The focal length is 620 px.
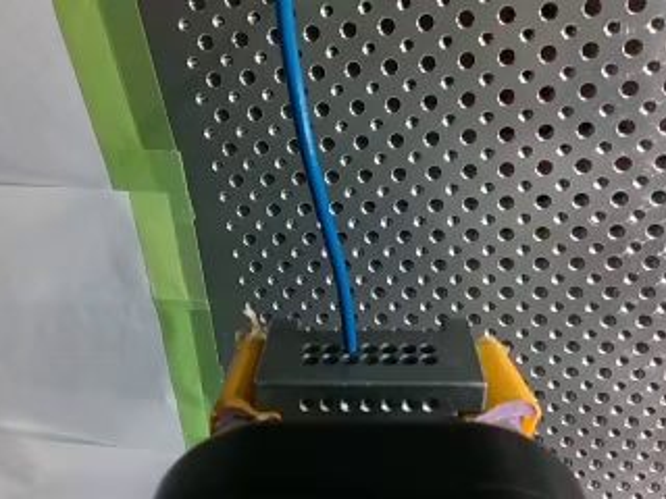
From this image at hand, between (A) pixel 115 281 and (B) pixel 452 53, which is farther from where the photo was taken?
(A) pixel 115 281

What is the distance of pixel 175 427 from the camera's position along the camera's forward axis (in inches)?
19.85

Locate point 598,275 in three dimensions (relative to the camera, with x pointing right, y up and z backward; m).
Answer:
(0.158, -0.016, -0.368)

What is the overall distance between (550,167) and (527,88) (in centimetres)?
4.7

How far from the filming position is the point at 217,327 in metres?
0.444

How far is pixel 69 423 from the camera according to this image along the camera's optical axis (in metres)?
0.544

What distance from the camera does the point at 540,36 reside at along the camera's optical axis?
312mm

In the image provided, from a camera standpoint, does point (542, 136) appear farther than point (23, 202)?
No

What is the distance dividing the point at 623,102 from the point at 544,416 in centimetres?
21.5

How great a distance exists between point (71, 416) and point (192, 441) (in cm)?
11.3

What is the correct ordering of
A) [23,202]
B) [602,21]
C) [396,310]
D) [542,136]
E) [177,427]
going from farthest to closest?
1. [177,427]
2. [23,202]
3. [396,310]
4. [542,136]
5. [602,21]

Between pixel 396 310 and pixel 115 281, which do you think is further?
pixel 115 281

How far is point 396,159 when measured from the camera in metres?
0.357

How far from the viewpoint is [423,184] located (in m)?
0.361

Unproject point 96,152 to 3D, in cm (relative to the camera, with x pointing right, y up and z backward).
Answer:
(-14.6, 6.0, -39.9)

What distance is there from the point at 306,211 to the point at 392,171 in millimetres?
62

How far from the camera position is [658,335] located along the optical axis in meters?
0.377

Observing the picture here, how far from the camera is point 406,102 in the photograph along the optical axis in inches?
13.44

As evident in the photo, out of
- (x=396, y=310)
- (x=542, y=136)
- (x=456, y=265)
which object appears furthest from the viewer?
(x=396, y=310)

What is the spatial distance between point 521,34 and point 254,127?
153mm

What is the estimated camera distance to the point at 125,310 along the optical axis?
459 millimetres

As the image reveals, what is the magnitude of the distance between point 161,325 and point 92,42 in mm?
194

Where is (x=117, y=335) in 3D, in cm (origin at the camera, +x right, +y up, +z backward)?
(-16.0, -6.4, -47.4)
